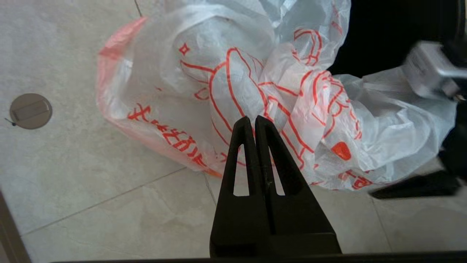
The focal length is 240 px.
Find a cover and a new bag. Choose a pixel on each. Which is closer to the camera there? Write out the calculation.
Cover: at (30, 111), depth ≈ 40.0 cm
New bag: at (234, 91), depth ≈ 14.4 cm
Comparison: 14.4 < 40.0
Answer: new bag
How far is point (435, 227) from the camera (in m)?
0.56
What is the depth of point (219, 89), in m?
0.15
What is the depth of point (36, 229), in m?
0.39
